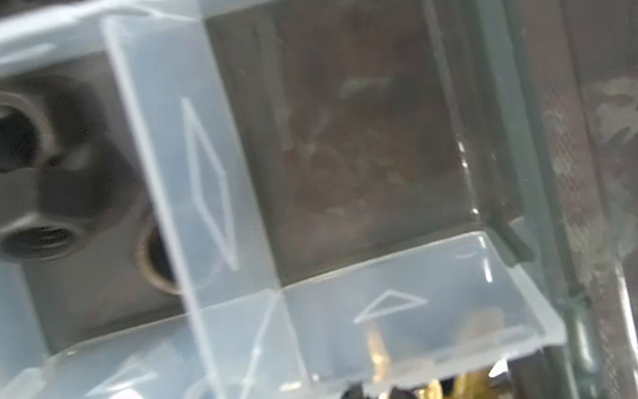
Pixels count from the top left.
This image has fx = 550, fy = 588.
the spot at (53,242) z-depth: 15 centimetres
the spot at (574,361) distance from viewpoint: 11 centimetres
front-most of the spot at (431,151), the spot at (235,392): the spot at (235,392)
